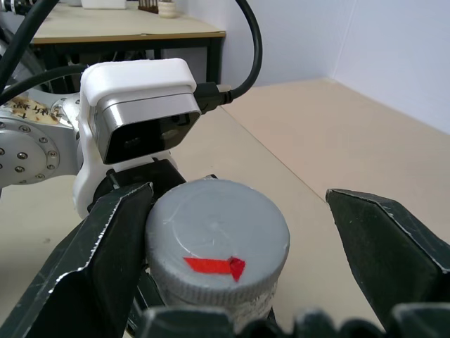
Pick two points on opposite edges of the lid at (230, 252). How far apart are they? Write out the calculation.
Real size ≈ 4.2 cm
Edge pixels: (146, 226), (282, 269)
Size in pixels = sqrt((282 - 146)^2 + (269 - 226)^2) = 143 px
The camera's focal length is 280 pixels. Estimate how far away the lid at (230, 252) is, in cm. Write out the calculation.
Depth = focal length * real size / size in pixels = 280 * 4.2 / 143 = 8.2 cm
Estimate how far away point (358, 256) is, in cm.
8.2
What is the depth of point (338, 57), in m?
0.75
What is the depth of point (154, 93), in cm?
11.5
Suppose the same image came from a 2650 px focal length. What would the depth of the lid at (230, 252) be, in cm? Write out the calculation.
Depth = focal length * real size / size in pixels = 2650 * 4.2 / 143 = 77.8 cm
